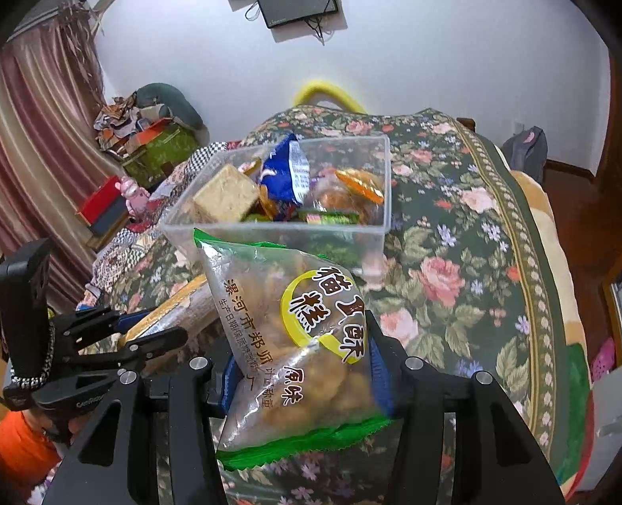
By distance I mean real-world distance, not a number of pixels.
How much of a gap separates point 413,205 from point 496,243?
115 millimetres

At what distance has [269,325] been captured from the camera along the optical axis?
0.272 feet

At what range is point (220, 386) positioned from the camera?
0.217 feet

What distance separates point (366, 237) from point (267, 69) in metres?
1.47

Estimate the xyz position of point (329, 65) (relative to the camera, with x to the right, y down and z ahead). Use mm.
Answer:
(110, -1047, 1084)

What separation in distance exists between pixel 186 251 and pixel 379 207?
24.2 cm

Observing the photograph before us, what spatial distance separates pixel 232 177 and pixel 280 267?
0.684 ft

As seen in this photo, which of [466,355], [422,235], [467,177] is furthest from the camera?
[467,177]

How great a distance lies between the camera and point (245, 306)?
84 millimetres

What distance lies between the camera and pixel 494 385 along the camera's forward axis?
0.06 m

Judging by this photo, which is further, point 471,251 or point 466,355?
point 471,251

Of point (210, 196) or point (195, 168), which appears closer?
point (210, 196)

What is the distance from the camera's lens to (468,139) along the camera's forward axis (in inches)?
14.70

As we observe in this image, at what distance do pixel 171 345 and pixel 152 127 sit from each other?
169.1cm

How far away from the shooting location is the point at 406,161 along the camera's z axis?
0.39 meters

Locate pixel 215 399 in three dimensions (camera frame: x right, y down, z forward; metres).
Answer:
(-0.029, 0.045, 0.061)

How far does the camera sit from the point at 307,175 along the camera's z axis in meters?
0.25

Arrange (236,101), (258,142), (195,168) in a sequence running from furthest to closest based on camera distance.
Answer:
(236,101), (195,168), (258,142)

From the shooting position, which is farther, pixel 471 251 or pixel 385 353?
pixel 471 251

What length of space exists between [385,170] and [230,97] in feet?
5.15

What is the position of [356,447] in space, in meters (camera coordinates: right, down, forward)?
(0.035, 0.141, 0.135)

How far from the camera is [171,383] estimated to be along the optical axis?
0.06 metres

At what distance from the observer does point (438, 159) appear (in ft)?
1.19
